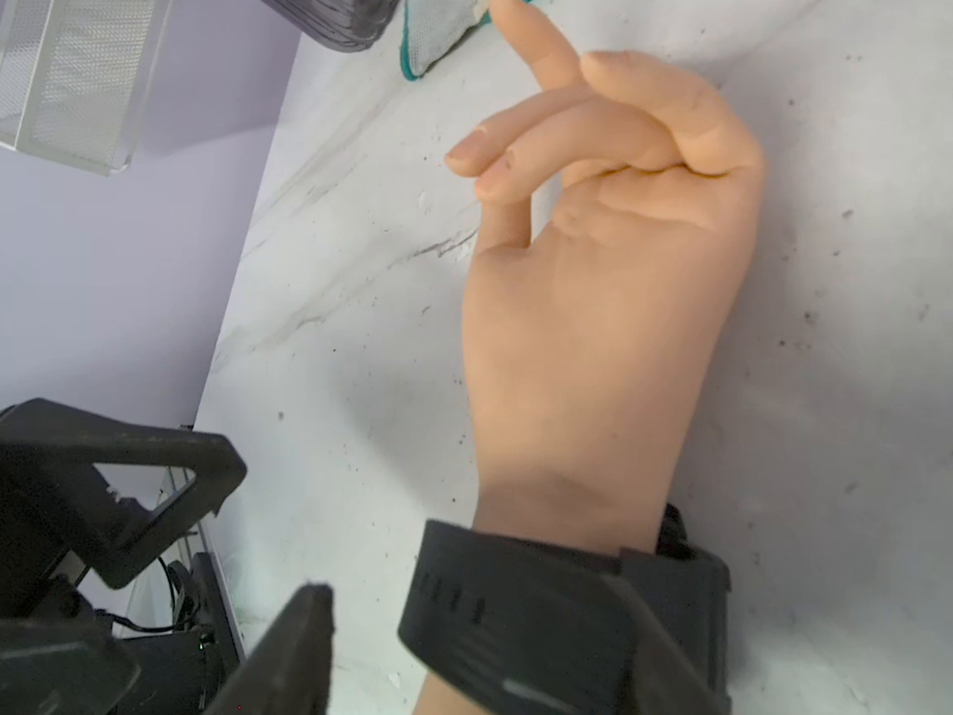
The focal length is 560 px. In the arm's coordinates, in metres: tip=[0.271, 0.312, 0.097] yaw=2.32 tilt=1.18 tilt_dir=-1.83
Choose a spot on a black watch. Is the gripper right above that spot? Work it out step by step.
Black watch: pixel (529, 635)
Spot straight below the gripper: (499, 610)
Gap right in the image ≈ 0.006 m
Gap up in the image ≈ -0.003 m
Image right, in the arm's axes = (cos(yaw), sin(yaw)) = (cos(2.32), sin(2.32)) = (-0.681, 0.732)
Image up, in the arm's axes = (-sin(yaw), cos(yaw)) = (-0.732, -0.681)
Move = gap right × image right + gap up × image up = 0.006 × (-0.681, 0.732) + (-0.003) × (-0.732, -0.681) = (-0.002, 0.006) m
New position = tip + move = (0.271, 0.312) + (-0.002, 0.006) = (0.269, 0.318) m
Length of the move = √((-0.002)² + 0.006²) = 0.006 m
Lined up (within 0.02 m)? 0.006 < 0.02, so yes
